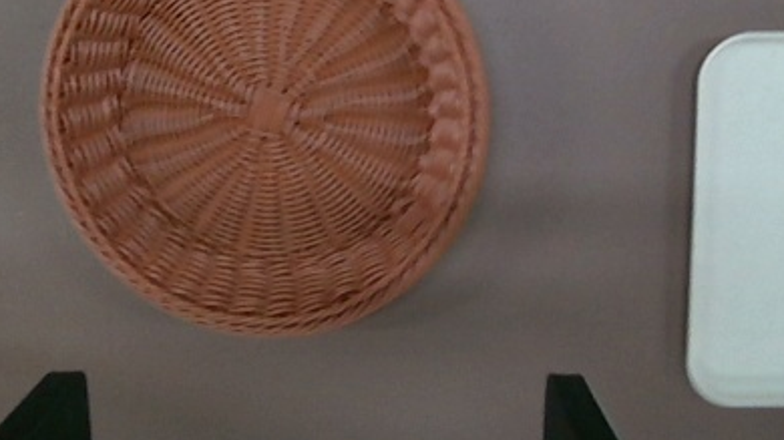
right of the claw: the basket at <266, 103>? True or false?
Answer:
False.
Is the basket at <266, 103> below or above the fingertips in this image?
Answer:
The basket at <266, 103> appears above the fingertips in the image.
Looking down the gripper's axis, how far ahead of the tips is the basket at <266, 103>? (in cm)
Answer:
About 38.6 centimetres, forward only.
